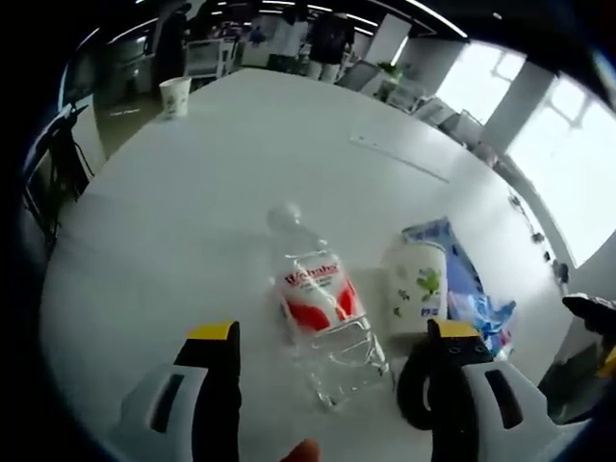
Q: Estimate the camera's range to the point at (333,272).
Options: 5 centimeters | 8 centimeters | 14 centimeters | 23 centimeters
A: 14 centimeters
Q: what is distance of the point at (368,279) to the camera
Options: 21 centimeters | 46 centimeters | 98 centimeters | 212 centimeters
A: 21 centimeters
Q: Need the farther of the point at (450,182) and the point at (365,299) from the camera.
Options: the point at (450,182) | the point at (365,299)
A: the point at (450,182)
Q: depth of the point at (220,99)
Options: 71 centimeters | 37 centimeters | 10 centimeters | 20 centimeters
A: 37 centimeters
